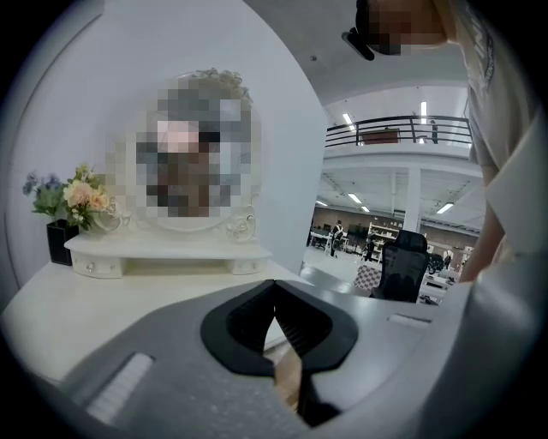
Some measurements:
Given 260cm, is point (x=319, y=171) nearer the camera than that?
Yep
Is point (x=378, y=137) nearer to the camera than point (x=187, y=276), or the other way round? Reply in plain English.
Looks like point (x=187, y=276).
How far apart are point (x=265, y=110) and point (x=187, y=276) in real space, point to point? Reply in plain English.
I'd say 84.4cm.
Which is closer to where the photo was taken from, point (x=351, y=178) or point (x=286, y=249)? Reply in plain English.
Should be point (x=286, y=249).
What's the camera depth reading for point (x=265, y=110)? Reply in plain English.
57.2cm or so.
How far does the camera sit from point (x=330, y=106)? Reply in plain English.
381.1cm.
